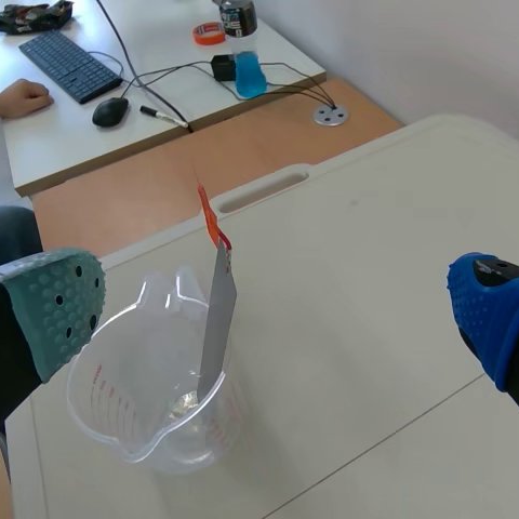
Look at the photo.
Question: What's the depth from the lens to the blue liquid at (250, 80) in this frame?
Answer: 36.0 inches

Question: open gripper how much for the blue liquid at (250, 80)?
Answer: 2.3 inches

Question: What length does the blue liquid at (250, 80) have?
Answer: 3.5 inches

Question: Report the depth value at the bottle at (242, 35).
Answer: 32.6 inches

